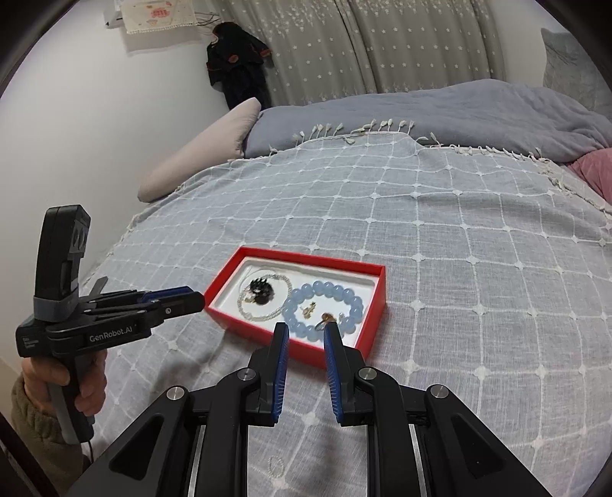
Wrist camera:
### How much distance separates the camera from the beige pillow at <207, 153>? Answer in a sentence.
From where the picture was taken, the beige pillow at <207, 153> is about 77.8cm away.

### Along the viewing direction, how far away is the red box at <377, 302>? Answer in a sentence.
The red box at <377, 302> lies at roughly 20.1cm from the camera.

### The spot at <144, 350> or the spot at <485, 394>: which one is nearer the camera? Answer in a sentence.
Of the spot at <144, 350> and the spot at <485, 394>, the lower depth value goes to the spot at <485, 394>.

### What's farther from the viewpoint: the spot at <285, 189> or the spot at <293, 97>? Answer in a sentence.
Between the spot at <293, 97> and the spot at <285, 189>, the one that lies farther from the camera is the spot at <293, 97>.

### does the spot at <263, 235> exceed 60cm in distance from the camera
No

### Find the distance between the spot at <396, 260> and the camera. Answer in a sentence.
From the lens, the spot at <396, 260> is about 27.9cm away.

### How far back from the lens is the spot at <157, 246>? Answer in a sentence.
The spot at <157, 246> is at a depth of 52.8cm.

